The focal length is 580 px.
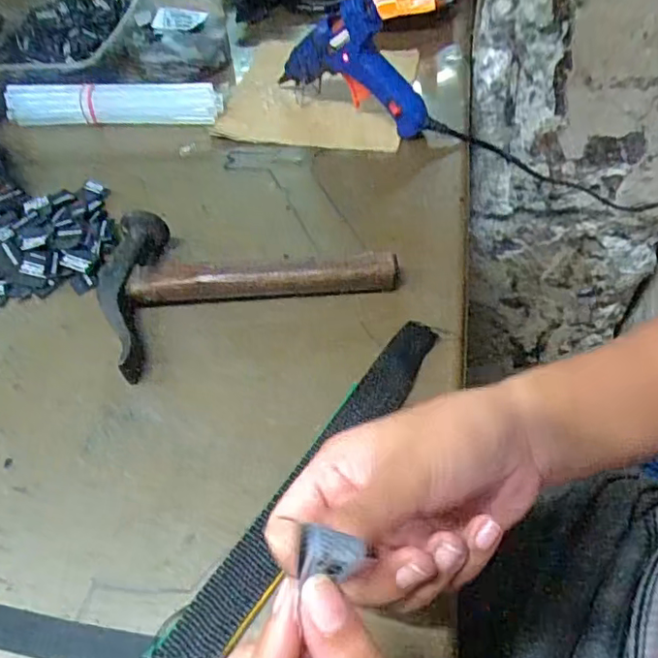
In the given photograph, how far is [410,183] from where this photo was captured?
0.435 metres

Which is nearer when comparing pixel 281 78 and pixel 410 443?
pixel 410 443

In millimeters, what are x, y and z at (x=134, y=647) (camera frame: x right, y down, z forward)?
(-85, 140, 251)

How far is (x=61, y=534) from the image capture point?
28.9 cm

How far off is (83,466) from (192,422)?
6.1cm

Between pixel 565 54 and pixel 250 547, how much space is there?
0.414 metres

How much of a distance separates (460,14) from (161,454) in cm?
51.8

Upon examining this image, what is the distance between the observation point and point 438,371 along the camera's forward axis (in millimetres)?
334

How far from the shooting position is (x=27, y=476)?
0.310m

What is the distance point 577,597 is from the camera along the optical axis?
1.179ft

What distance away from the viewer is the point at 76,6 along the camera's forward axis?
0.623 metres

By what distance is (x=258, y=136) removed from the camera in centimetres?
49.0

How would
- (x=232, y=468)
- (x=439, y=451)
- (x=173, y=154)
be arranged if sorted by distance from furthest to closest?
(x=173, y=154)
(x=232, y=468)
(x=439, y=451)

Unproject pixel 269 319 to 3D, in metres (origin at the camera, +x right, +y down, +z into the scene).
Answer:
(-0.037, -0.006, 0.366)

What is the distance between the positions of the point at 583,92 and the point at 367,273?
25.1cm

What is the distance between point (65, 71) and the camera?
532 mm

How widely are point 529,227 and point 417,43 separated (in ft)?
0.698

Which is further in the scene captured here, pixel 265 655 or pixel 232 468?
pixel 232 468

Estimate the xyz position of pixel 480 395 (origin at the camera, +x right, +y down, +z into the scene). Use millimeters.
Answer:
(62, 28, 237)

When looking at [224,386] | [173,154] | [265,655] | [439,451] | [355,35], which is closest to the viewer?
[265,655]

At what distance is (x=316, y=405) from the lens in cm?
32.2

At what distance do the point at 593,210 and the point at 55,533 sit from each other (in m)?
0.508

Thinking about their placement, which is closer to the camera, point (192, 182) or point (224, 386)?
point (224, 386)
